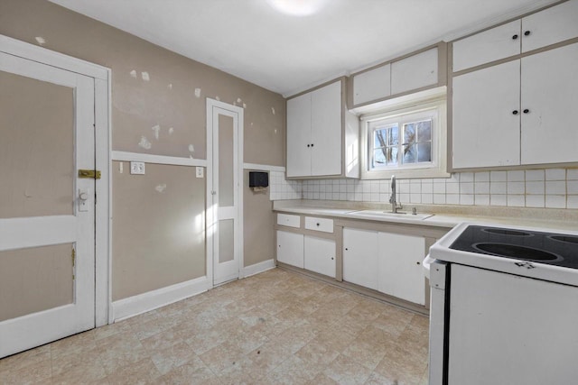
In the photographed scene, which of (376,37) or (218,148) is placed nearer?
(376,37)

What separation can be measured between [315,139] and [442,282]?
2.45 metres

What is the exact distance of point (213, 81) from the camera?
2.68 metres

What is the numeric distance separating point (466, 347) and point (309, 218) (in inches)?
82.8

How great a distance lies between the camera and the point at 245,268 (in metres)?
2.97

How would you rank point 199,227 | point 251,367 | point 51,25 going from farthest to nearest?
point 199,227, point 51,25, point 251,367

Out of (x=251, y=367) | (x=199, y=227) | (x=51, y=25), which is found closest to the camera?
(x=251, y=367)

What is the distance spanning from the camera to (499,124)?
1920 mm

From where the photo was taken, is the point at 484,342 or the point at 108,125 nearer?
the point at 484,342

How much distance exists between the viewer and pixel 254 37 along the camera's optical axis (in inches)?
85.7

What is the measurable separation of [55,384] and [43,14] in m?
2.40

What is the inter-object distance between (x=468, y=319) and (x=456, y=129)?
72.0 inches

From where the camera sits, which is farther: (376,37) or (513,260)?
(376,37)

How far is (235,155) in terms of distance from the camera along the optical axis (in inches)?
114

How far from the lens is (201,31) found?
2086 millimetres

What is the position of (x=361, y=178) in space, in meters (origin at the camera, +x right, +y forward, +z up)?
(0.92, 3.05, 0.17)

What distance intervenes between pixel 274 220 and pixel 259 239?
339 millimetres

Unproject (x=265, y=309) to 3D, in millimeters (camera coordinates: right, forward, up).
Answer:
(-206, 2170, -1052)

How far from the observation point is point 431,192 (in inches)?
99.9

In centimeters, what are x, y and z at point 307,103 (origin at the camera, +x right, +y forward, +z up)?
(24, 318, 118)

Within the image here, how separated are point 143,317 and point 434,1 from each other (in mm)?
3359

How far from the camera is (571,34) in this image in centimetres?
165

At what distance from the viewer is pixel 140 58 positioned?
217 centimetres
